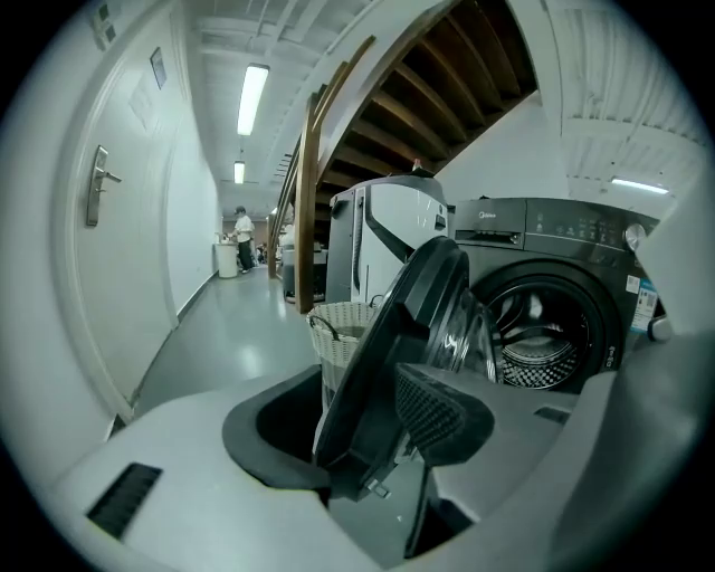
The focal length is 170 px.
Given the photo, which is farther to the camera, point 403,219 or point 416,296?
point 403,219

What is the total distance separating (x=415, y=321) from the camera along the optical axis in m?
0.117

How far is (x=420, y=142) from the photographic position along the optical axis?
4.586 feet

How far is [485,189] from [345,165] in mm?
1518

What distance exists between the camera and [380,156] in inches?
60.66

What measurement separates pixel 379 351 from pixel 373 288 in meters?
0.760

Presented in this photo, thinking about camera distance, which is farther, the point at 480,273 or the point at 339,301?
the point at 339,301

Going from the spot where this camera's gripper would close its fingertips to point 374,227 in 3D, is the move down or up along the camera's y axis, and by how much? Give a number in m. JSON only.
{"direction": "up", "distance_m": 0.340}

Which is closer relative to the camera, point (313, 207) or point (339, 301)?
point (339, 301)

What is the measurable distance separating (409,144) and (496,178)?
3.281ft

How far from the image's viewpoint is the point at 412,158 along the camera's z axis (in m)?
1.547

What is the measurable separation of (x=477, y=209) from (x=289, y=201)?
236.8 cm

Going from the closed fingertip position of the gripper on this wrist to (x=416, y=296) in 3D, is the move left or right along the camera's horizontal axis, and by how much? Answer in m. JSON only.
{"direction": "right", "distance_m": 0.033}

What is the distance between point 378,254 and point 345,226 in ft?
0.999

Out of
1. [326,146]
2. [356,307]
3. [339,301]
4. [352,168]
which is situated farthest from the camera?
[352,168]

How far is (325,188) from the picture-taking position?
172.8 centimetres

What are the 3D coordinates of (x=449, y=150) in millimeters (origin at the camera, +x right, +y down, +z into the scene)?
(1090, -1626, 1594)

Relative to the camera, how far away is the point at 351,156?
4.521 ft

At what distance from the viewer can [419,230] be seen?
756 mm

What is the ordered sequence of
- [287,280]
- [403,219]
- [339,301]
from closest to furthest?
[403,219] < [339,301] < [287,280]

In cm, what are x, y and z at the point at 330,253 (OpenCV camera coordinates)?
(-20.3, -20.9, 113.0)

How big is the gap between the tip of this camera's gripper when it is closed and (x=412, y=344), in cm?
3.2

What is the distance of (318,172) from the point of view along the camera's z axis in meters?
1.467

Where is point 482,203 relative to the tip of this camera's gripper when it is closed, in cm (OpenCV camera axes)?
(33.6, -27.9, 28.0)

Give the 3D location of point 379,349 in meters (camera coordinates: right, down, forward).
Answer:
(0.013, 0.044, 0.108)

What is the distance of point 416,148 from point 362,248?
1573 mm

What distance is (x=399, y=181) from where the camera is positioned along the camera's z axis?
0.756 metres
